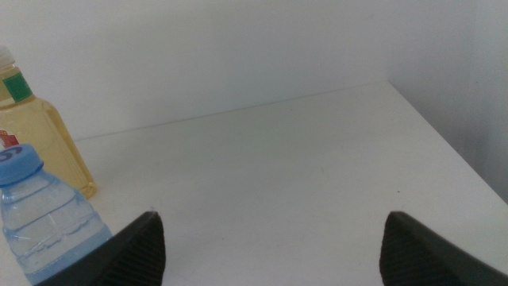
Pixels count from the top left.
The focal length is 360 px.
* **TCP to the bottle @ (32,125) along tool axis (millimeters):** 292
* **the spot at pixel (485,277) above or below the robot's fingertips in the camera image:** below
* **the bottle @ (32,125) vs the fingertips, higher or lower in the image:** higher
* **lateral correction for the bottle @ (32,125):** left
